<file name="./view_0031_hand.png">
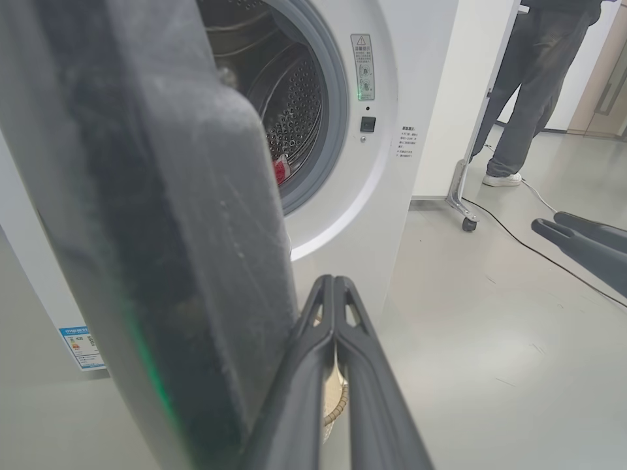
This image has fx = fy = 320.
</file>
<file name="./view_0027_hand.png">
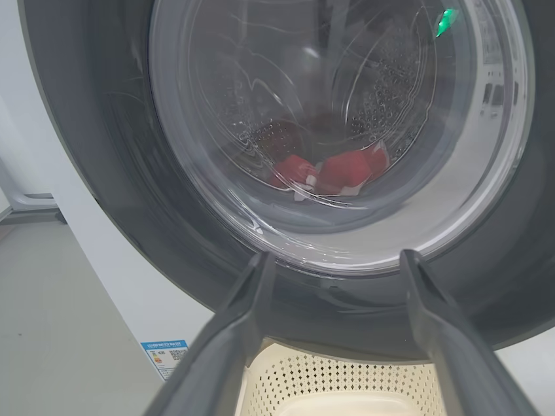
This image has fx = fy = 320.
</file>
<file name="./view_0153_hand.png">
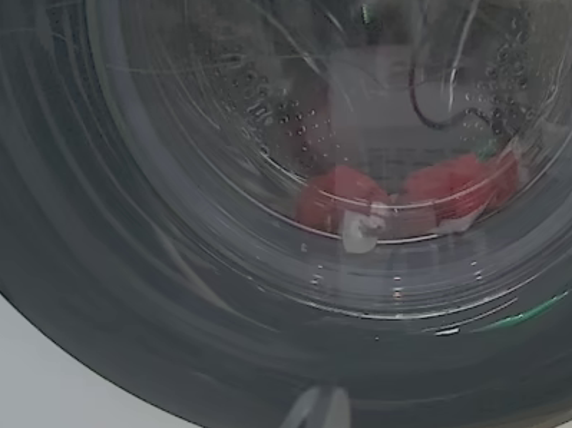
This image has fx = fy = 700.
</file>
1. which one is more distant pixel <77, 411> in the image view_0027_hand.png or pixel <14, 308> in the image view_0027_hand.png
Pixel <14, 308> in the image view_0027_hand.png is the more distant one.
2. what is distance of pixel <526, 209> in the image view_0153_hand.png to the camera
The depth is 405 mm.
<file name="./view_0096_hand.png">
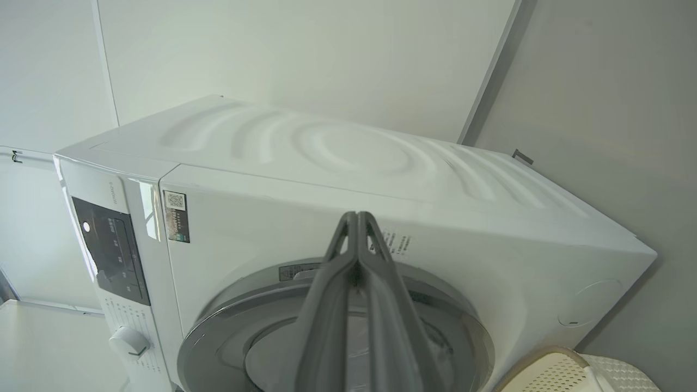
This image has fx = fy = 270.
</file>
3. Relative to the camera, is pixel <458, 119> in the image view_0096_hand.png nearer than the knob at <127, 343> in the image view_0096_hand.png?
No
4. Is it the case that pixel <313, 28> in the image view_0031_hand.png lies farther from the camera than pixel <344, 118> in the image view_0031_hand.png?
No
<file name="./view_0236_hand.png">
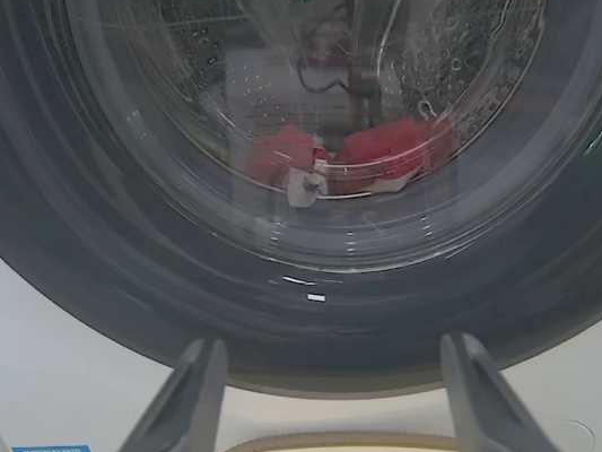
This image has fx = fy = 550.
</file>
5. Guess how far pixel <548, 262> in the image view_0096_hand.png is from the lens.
Estimated at 329 mm.
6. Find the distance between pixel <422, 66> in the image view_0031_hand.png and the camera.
Close to 409 mm.
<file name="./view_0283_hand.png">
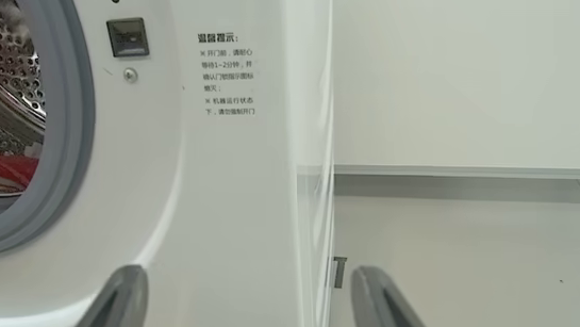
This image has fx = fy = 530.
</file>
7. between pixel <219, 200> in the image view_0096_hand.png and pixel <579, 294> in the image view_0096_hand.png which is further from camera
I think pixel <579, 294> in the image view_0096_hand.png.
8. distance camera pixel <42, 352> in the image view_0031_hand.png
It's 520 mm away.
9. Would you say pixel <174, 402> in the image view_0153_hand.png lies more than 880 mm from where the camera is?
No
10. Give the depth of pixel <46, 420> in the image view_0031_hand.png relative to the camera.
That's 444 mm.
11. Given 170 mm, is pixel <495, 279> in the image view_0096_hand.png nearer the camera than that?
No
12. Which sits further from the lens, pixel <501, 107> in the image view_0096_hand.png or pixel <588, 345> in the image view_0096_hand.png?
Pixel <501, 107> in the image view_0096_hand.png is further away.
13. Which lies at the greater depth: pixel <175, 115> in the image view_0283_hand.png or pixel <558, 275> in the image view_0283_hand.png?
I'd go with pixel <558, 275> in the image view_0283_hand.png.
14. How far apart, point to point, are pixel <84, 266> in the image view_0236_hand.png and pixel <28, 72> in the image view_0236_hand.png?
My estimate is 107 mm.
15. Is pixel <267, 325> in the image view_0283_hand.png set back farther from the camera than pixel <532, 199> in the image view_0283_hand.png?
No
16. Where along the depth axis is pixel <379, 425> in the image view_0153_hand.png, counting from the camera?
Estimated at 417 mm.
